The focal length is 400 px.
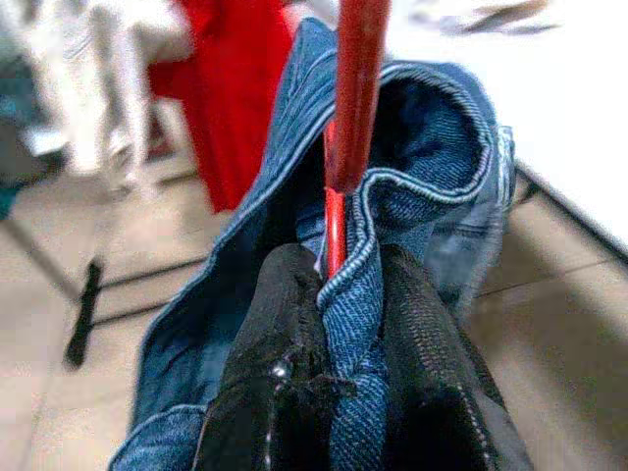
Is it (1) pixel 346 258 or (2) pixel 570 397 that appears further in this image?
(2) pixel 570 397

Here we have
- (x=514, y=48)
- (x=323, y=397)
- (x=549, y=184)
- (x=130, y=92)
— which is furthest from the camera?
(x=130, y=92)

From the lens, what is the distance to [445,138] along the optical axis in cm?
8.9

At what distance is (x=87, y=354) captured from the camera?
3.421 feet

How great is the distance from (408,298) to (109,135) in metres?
0.814

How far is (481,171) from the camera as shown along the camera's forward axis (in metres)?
0.084

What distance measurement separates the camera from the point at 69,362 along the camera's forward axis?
39.66 inches

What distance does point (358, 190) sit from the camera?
0.073m

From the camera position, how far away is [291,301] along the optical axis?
0.067 metres

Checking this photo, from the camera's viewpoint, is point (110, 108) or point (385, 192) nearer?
point (385, 192)

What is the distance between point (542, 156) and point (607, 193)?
0.168 feet

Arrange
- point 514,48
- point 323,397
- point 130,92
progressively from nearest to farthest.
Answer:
point 323,397 → point 514,48 → point 130,92

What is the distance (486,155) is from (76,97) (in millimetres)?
812

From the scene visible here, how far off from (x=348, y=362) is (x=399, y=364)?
0.010 m

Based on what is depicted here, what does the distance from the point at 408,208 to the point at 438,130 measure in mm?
21

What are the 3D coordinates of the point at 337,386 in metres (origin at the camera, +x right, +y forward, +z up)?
(0.004, 0.064, -0.025)

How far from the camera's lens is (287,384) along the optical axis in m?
0.055

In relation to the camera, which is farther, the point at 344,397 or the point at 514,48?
the point at 514,48

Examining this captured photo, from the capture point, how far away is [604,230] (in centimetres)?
21.5

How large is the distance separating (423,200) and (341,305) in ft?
0.096

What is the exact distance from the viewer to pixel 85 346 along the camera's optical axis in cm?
105.8

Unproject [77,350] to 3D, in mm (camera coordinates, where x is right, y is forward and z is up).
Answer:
(-617, 1029, -311)

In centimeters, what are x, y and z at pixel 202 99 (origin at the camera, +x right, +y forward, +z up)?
(-23.0, 81.8, 27.1)
